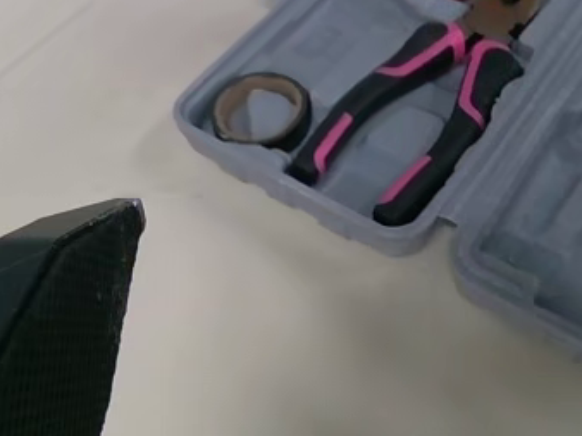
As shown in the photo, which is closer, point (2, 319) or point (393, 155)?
point (2, 319)

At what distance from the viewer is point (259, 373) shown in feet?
0.768

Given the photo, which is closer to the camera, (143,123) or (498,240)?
(498,240)

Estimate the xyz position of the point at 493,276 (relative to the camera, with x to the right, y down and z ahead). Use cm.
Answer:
(6.7, 1.9, 22.6)

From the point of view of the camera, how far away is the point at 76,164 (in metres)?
0.298

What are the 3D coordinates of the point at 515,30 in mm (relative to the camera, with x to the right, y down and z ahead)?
(100, -84, 295)

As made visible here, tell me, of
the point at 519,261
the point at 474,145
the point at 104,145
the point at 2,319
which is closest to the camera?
the point at 2,319

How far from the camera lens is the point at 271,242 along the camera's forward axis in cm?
26.2

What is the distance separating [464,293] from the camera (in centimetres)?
23.9

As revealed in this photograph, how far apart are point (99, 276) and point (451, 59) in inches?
9.31

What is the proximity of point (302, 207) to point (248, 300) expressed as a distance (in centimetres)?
4.1

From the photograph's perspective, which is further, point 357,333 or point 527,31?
point 527,31

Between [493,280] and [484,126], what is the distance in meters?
0.073

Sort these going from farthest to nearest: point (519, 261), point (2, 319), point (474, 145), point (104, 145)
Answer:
1. point (104, 145)
2. point (474, 145)
3. point (519, 261)
4. point (2, 319)

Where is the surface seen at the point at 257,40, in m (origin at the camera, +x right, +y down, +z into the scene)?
(-0.015, -0.081, 0.308)

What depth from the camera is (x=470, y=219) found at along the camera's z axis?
0.240 metres

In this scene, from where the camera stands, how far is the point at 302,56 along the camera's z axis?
1.010 ft

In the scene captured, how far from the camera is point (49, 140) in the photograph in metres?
0.309

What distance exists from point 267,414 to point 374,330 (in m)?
0.045

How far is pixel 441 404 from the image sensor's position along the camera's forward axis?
0.220 meters

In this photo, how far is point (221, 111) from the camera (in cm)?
29.2

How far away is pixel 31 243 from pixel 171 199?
0.669 feet

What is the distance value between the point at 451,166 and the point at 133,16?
0.632 ft
